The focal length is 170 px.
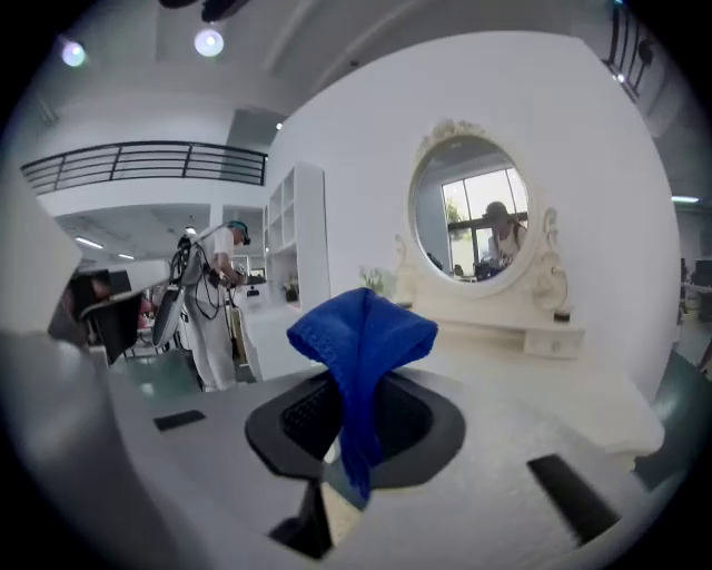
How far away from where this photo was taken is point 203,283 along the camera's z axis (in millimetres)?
987

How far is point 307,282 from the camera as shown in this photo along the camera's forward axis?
118.8 centimetres

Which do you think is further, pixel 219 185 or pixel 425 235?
pixel 219 185

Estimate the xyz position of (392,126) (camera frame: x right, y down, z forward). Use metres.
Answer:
(0.188, -0.830, 0.717)

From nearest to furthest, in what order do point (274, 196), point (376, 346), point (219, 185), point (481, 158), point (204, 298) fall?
1. point (376, 346)
2. point (481, 158)
3. point (204, 298)
4. point (274, 196)
5. point (219, 185)

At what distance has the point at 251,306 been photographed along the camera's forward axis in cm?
154.0

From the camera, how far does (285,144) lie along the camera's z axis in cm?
207.0

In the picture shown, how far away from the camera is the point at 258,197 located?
110.68 inches

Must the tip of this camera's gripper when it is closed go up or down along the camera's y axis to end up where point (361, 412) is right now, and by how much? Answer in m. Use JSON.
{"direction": "down", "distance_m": 0.024}

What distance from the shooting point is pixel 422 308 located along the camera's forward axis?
2.227 ft

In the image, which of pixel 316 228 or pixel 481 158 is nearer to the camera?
pixel 481 158

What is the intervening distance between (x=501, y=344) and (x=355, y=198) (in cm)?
103.8

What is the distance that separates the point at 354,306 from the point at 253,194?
12.171 ft

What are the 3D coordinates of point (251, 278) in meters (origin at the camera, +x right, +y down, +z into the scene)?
(-1.476, 0.007, 2.108)

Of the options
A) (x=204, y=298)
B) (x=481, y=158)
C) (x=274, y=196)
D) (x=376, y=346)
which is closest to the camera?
(x=376, y=346)

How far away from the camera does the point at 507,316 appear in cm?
44.0

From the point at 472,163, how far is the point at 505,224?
274mm

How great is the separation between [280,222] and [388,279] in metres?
1.350

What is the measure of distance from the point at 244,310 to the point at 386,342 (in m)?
1.694

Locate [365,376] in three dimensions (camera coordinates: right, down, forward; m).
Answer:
(0.004, 0.055, 0.086)

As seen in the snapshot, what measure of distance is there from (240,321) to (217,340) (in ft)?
1.518

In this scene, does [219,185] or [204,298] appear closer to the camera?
[204,298]

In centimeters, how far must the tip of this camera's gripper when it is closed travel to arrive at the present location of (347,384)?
2.5

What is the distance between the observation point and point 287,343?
1.064 metres

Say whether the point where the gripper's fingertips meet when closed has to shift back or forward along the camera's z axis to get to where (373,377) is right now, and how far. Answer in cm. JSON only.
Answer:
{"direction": "back", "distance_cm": 2.3}

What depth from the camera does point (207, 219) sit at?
2460mm

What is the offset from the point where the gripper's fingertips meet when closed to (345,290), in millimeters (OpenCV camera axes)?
(-78, 27, 1036)
